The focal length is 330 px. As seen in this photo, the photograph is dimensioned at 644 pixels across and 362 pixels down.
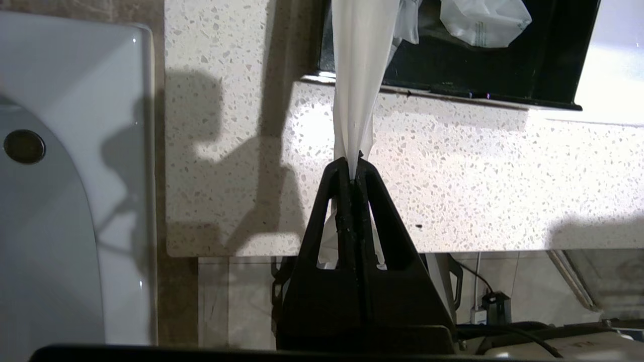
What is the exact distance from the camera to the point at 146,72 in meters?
0.453

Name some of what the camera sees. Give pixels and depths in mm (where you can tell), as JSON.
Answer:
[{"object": "counter", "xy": [453, 166], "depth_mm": 294}, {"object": "sachet", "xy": [357, 76]}]

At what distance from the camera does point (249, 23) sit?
0.802 feet

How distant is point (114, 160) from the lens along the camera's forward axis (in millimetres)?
455

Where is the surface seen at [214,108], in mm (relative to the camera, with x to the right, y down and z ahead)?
(-81, -58, 250)

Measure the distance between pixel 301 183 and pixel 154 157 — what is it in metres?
0.312

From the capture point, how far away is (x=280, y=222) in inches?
10.80

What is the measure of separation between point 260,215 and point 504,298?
1.460 metres

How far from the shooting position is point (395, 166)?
284 mm

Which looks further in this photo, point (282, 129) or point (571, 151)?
point (571, 151)

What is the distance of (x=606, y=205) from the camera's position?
333mm

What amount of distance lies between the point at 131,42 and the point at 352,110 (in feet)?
1.448

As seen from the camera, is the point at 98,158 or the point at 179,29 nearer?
the point at 179,29

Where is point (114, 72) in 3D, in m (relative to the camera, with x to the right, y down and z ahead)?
(-0.276, -0.151, 0.439)

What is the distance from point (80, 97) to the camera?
1.426ft

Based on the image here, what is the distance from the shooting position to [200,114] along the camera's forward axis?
0.249 m

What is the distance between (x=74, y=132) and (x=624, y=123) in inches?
25.27
